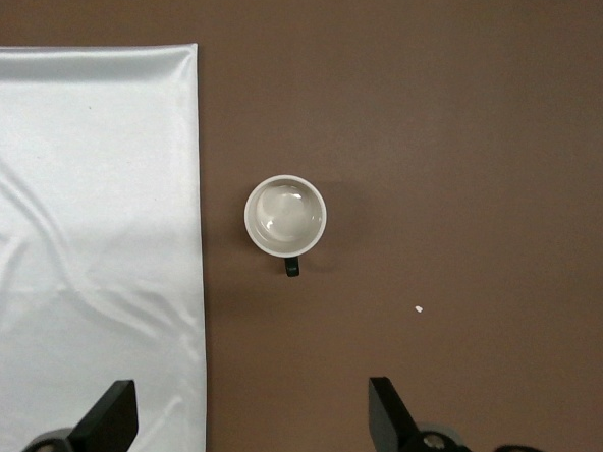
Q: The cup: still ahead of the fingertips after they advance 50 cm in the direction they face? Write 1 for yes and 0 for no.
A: 0
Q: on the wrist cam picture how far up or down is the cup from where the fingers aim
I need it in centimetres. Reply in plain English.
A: Target offset 6.0 cm up.
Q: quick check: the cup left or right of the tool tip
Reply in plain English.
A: I'd say right.
